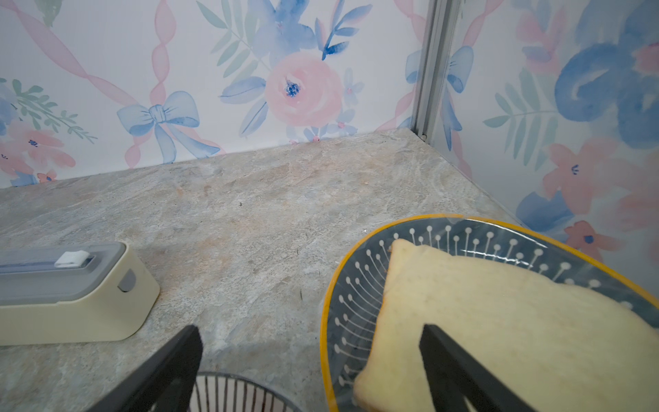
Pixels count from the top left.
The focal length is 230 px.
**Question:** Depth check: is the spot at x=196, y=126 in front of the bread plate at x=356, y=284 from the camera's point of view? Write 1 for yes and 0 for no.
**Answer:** 0

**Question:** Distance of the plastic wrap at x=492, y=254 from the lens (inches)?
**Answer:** ~7.8 inches

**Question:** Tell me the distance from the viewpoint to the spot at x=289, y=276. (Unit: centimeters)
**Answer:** ~23.5 centimeters

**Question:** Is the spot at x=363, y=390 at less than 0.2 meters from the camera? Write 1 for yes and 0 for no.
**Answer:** 1

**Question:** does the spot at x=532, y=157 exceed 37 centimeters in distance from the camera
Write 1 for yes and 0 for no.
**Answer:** 0

